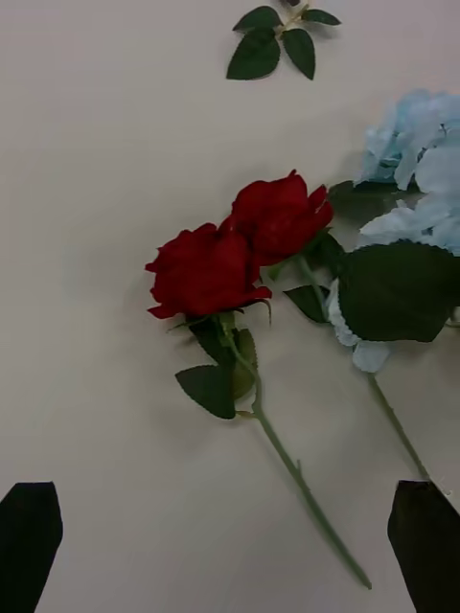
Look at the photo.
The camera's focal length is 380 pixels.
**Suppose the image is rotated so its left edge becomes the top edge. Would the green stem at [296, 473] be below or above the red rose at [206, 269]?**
below

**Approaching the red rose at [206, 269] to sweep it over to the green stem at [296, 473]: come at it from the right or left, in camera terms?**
left

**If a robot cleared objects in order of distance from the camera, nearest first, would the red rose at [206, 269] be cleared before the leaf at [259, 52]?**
yes

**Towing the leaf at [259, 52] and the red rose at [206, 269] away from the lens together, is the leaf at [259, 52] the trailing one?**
no

